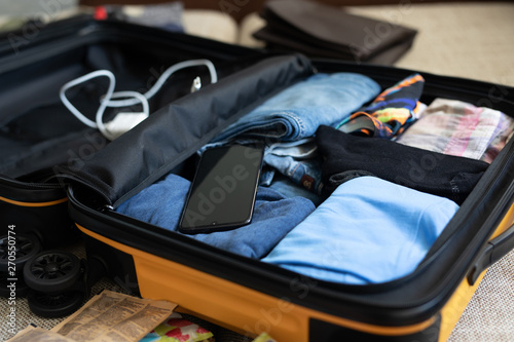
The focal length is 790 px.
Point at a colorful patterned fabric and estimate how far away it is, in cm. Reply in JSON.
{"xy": [388, 111], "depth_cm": 102.3}
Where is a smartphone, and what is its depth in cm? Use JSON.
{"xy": [222, 189], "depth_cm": 92.6}
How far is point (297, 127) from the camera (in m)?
0.969
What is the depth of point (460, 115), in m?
1.029
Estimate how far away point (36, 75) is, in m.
1.294
